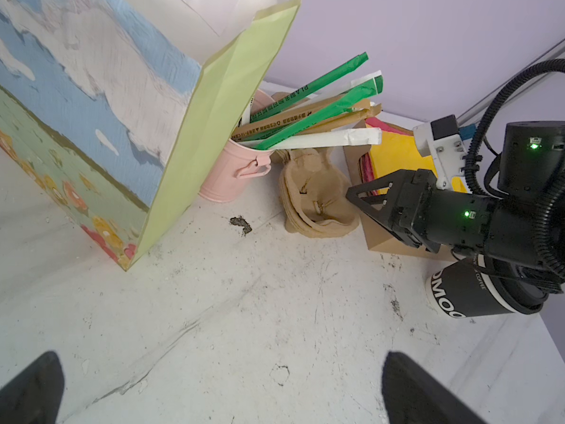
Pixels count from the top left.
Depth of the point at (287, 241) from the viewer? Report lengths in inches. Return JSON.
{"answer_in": 17.9}
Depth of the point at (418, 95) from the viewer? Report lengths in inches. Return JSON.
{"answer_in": 29.7}
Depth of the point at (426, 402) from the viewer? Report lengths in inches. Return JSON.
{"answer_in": 3.4}
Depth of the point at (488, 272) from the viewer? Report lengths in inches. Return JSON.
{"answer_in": 18.4}
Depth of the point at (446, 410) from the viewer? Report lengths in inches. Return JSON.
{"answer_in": 3.2}
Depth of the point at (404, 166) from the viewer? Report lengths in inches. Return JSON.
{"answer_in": 23.3}
